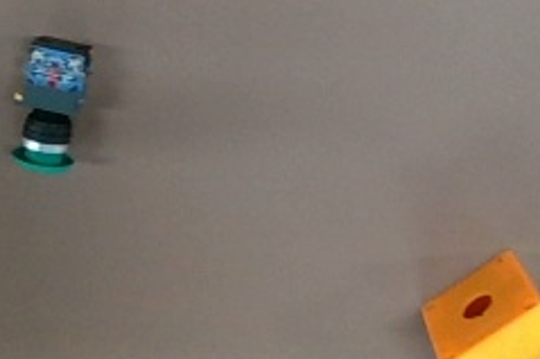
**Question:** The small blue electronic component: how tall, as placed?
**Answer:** Its top is 2.9 centimeters up.

